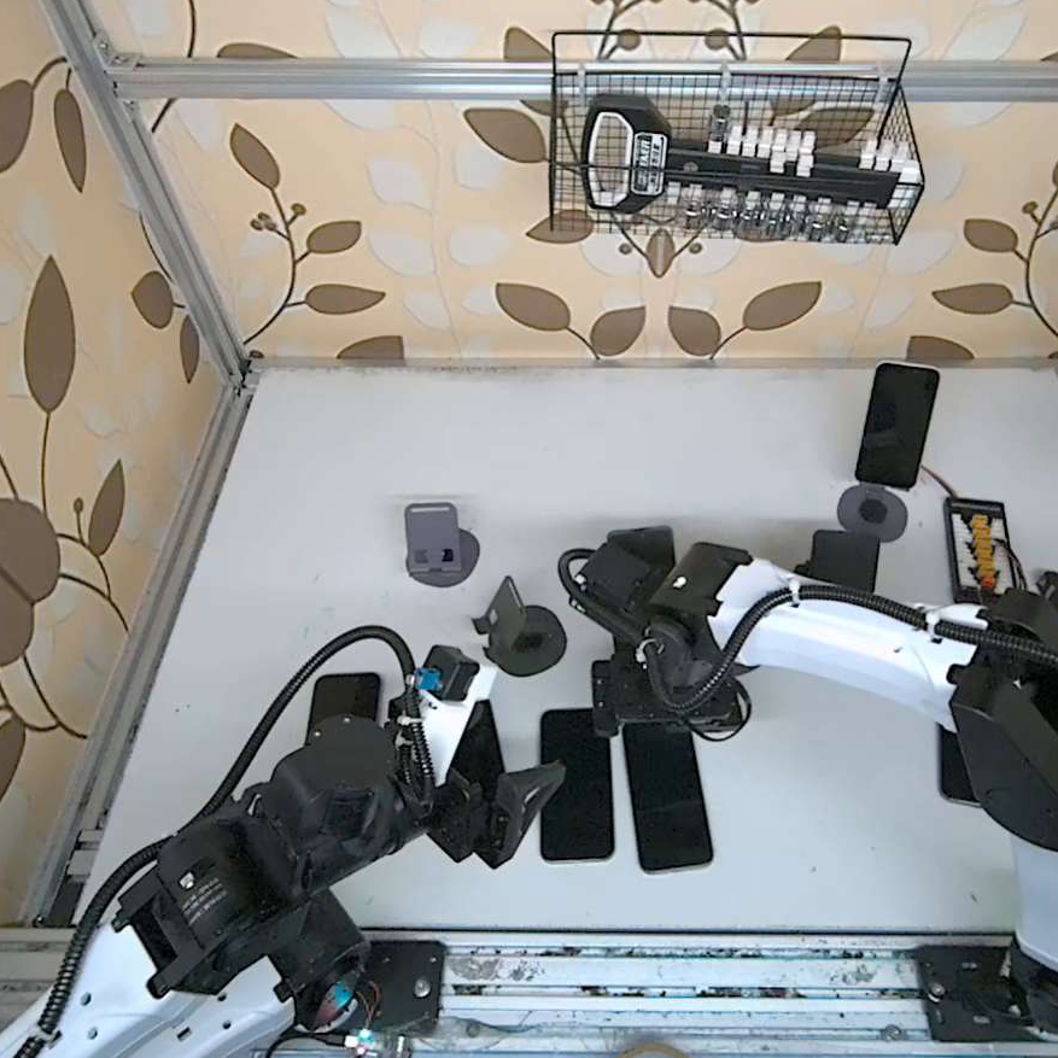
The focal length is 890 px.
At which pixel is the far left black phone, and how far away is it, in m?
(331, 693), 0.934 m
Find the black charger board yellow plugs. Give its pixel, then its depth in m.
(982, 559), 1.009 m
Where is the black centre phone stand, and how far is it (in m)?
(655, 542), 0.908 m
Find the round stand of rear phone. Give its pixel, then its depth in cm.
(876, 510), 107.4 cm
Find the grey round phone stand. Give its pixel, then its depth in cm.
(438, 551), 99.0 cm
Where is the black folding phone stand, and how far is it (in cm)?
(837, 556), 91.5 cm
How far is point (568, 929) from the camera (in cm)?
79.3
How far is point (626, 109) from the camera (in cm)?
82.2
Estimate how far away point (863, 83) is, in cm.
92.0
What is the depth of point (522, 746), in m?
0.89
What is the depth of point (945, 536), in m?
1.05
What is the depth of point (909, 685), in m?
0.52
